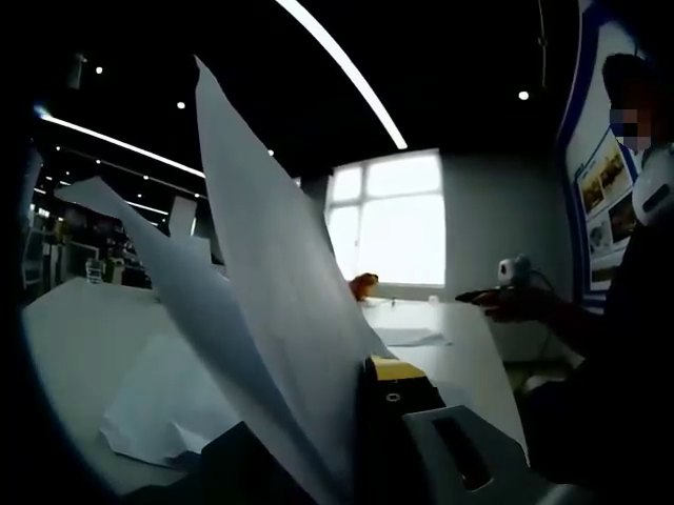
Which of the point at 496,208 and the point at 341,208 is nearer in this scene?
the point at 496,208

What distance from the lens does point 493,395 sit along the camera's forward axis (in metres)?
0.18

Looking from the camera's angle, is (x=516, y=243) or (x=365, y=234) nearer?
(x=516, y=243)

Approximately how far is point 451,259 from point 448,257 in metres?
0.04

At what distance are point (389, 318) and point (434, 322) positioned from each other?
0.588ft

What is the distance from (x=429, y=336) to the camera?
52.3 cm

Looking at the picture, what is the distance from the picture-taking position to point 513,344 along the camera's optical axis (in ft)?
6.29

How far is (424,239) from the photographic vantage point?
251.7cm

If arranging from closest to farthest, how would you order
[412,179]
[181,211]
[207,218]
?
1. [412,179]
2. [181,211]
3. [207,218]

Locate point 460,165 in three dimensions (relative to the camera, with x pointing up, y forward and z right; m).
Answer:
(1.106, 2.433, 1.338)

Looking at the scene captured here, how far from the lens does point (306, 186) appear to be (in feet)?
11.56

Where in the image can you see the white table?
(74, 337)

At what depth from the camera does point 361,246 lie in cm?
288.2

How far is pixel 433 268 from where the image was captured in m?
2.42

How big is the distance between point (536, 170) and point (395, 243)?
7.033 ft

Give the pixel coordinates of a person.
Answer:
(631, 315)

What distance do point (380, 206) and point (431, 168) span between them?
84.4 cm

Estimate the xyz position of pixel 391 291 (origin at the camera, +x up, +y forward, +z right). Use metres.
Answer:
(-0.462, 2.597, 0.431)

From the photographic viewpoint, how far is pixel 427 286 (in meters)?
2.41
